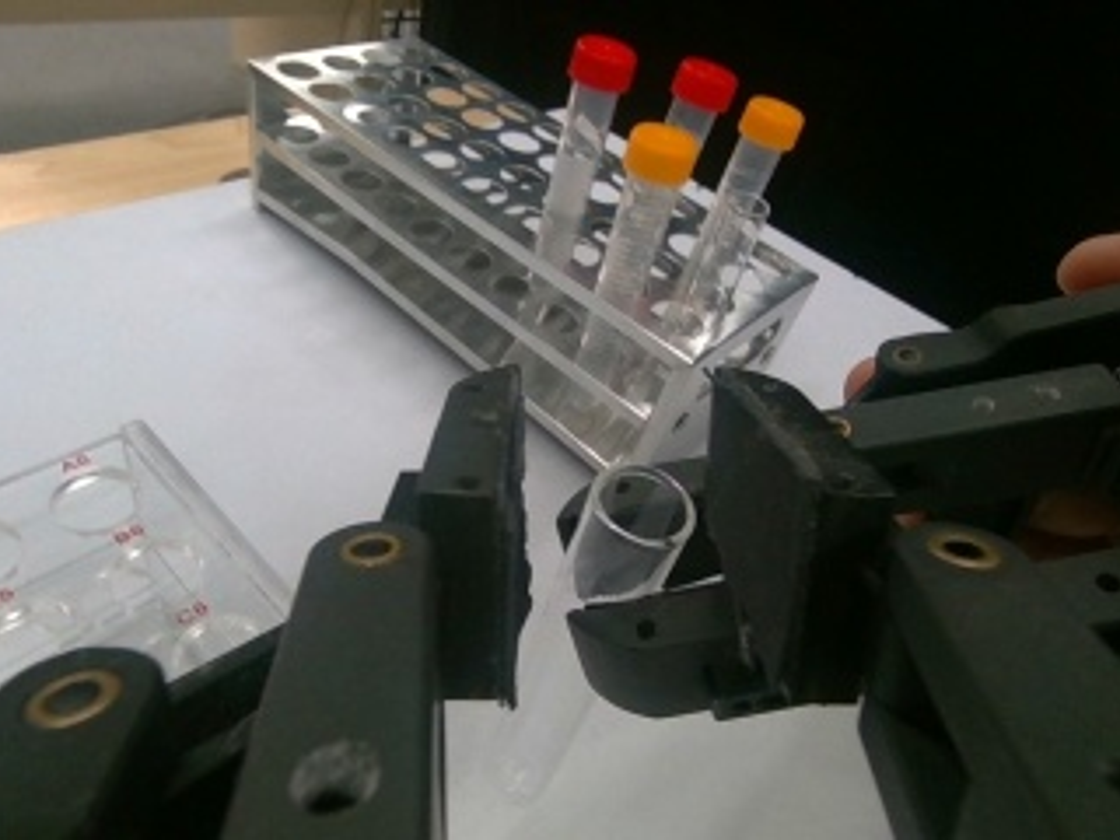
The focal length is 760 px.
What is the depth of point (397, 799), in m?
0.049
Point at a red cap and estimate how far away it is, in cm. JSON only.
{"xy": [603, 61], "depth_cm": 25.0}
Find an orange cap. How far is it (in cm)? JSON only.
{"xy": [659, 159], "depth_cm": 22.5}
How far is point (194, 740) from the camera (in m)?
0.067
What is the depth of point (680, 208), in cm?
31.8
